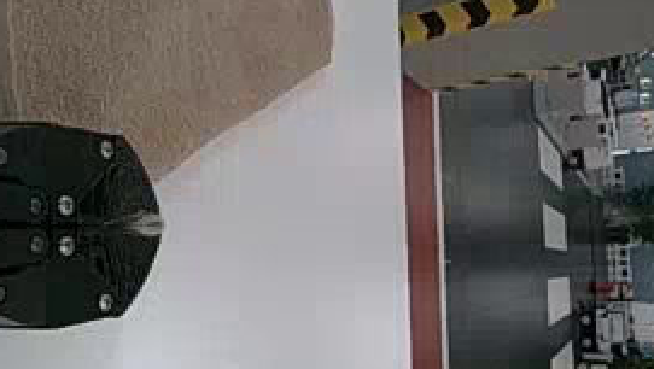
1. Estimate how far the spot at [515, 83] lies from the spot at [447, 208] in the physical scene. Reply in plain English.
The direct distance between the spot at [447, 208] and the spot at [515, 83] works out to 271.1 cm.
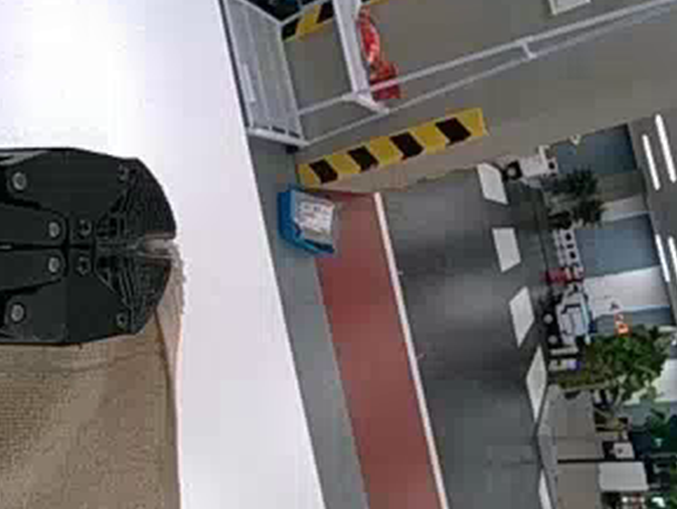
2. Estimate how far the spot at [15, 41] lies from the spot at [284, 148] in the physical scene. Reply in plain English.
The direct distance between the spot at [284, 148] and the spot at [15, 41] works out to 187.0 cm.
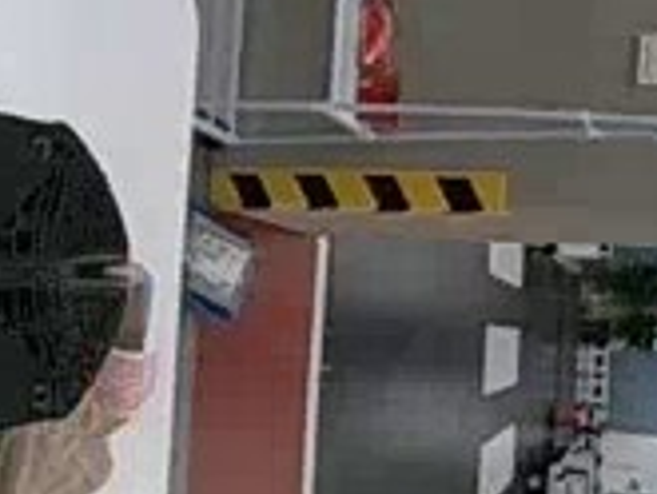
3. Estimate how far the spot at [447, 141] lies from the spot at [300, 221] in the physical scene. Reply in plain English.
The direct distance between the spot at [300, 221] and the spot at [447, 141] works out to 69.6 cm.
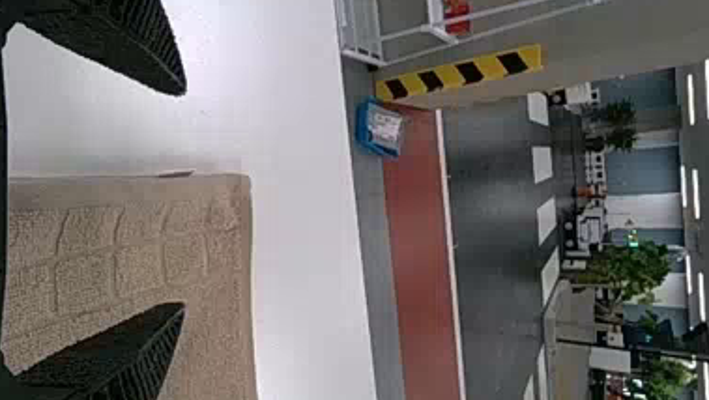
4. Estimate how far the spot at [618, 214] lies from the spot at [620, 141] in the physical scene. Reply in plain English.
The direct distance between the spot at [620, 141] and the spot at [618, 214] works out to 216.5 cm.
